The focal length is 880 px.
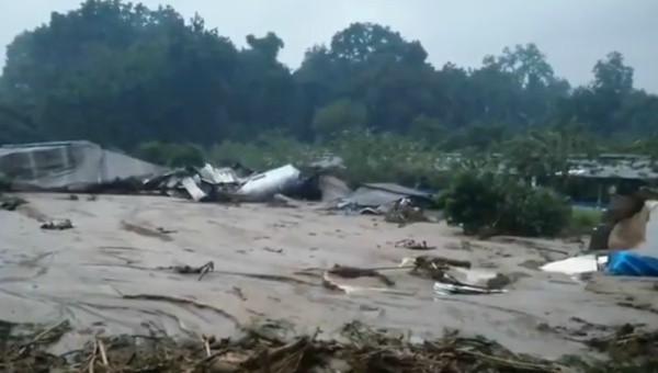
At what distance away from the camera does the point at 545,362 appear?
14.9 feet

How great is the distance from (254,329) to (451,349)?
4.29 feet

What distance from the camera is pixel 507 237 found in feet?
41.2

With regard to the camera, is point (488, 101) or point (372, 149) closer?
point (372, 149)

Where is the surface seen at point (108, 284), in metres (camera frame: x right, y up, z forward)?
(-1.75, -0.78, 6.93)

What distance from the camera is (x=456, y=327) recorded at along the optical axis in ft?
18.4

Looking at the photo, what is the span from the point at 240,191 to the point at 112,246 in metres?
10.6

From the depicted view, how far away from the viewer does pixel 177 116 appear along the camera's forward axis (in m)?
35.7

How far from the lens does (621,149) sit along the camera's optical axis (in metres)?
19.3

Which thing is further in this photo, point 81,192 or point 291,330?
point 81,192

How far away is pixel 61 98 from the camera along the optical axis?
105 ft

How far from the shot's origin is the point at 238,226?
12.7 meters

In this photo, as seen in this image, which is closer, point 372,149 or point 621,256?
point 621,256

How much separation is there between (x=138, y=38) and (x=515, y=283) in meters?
39.6

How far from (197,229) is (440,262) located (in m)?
4.56

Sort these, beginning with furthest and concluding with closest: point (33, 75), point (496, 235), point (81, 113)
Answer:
point (33, 75) → point (81, 113) → point (496, 235)

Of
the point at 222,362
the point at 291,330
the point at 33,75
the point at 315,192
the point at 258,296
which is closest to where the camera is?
the point at 222,362

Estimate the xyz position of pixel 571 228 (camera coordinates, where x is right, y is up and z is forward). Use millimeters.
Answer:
(3776, -656, 13617)

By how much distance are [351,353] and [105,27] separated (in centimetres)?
4237

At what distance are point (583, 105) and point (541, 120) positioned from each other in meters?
4.99

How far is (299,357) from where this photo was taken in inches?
159

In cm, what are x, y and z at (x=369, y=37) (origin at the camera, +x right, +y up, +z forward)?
(199, 739, 4356)

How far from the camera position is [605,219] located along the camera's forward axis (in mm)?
10148
